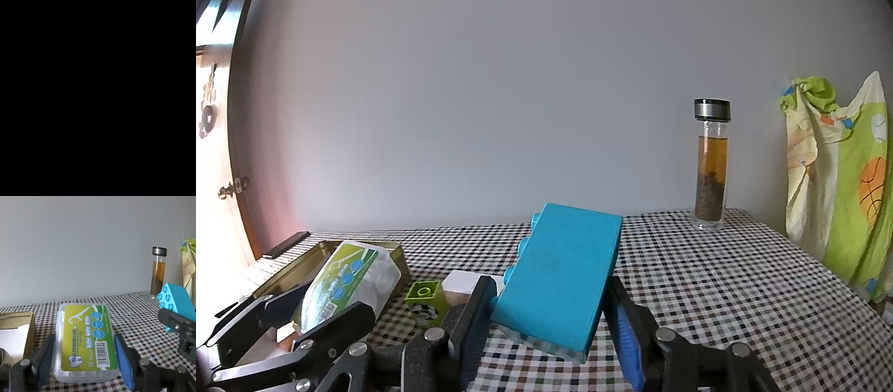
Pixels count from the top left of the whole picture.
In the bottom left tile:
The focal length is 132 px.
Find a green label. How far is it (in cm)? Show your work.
Pixel: (84, 341)
Edge pixels: (62, 338), (112, 338)
Size in the image = 112 - 62 = 50 px
True size ~ 4.2 cm
Distance = focal length * true size / size in the image = 132 * 4.2 / 50 = 11.1 cm
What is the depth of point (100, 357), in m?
0.096
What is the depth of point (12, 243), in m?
0.379
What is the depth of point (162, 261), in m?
0.441
